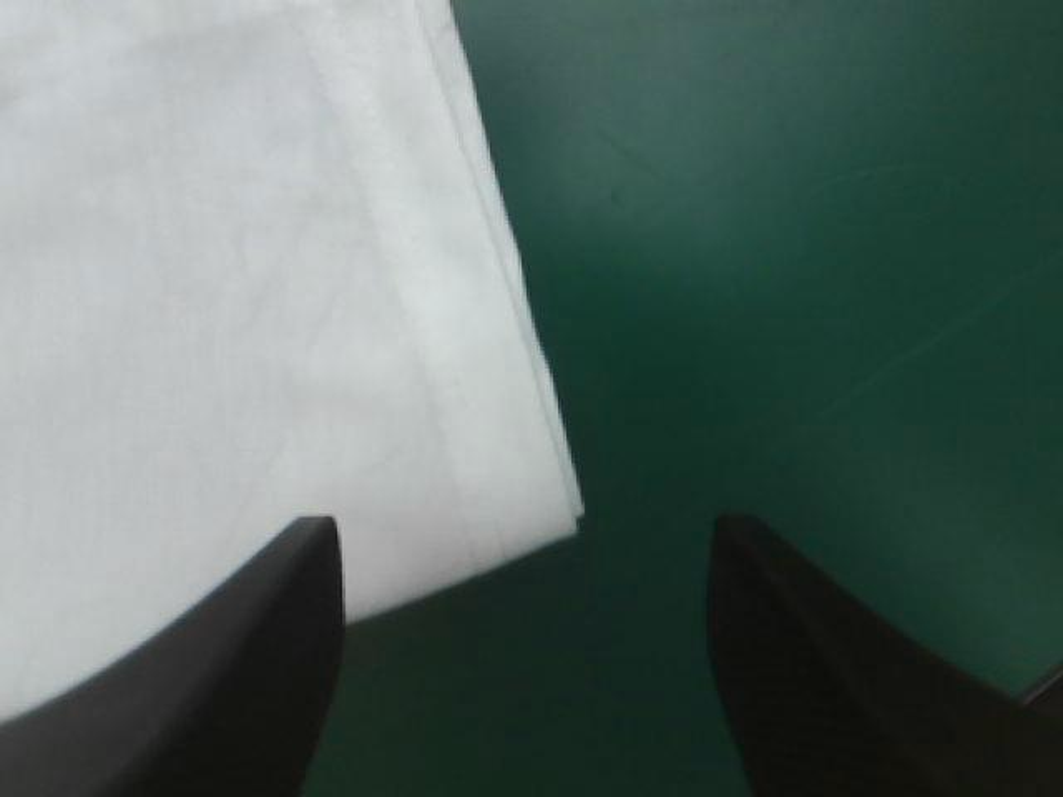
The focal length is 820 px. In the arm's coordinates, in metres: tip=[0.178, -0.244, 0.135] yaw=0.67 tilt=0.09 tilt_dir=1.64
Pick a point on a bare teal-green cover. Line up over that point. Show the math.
Bare teal-green cover: pixel (799, 248)
Going straight down, the gripper lands at: (516, 428)
Offset right in the image ≈ 0.059 m
Offset up in the image ≈ 0.036 m
Image right, in the arm's axes = (cos(yaw), sin(yaw)) = (cos(0.67), sin(0.67)) = (0.784, 0.621)
Image up, in the arm's axes = (-sin(yaw), cos(yaw)) = (-0.621, 0.784)
Move = offset right × image right + offset up × image up = 0.059 × (0.784, 0.621) + 0.036 × (-0.621, 0.784) = (0.024, 0.065) m
New position = tip + move = (0.178, -0.244) + (0.024, 0.065) = (0.202, -0.179) m
Distance to move = √(0.024² + 0.065²) = 0.069 m
Already lined up (within 0.02 m)? 0.069 ≥ 0.02, so no
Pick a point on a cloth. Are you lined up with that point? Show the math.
Cloth: pixel (216, 301)
Going straight down, the gripper lands at: (516, 428)
Offset right in the image ≈ -0.058 m
Offset up in the image ≈ 0.030 m
Image right, in the arm's axes = (cos(yaw), sin(yaw)) = (cos(0.67), sin(0.67)) = (0.784, 0.621)
Image up, in the arm's axes = (-sin(yaw), cos(yaw)) = (-0.621, 0.784)
Move = offset right × image right + offset up × image up = -0.058 × (0.784, 0.621) + 0.030 × (-0.621, 0.784) = (-0.064, -0.012) m
New position = tip + move = (0.178, -0.244) + (-0.064, -0.012) = (0.114, -0.256) m
Distance to move = √((-0.064)² + (-0.012)²) = 0.065 m
Lined up (within 0.02 m)? 0.065 ≥ 0.02, so no
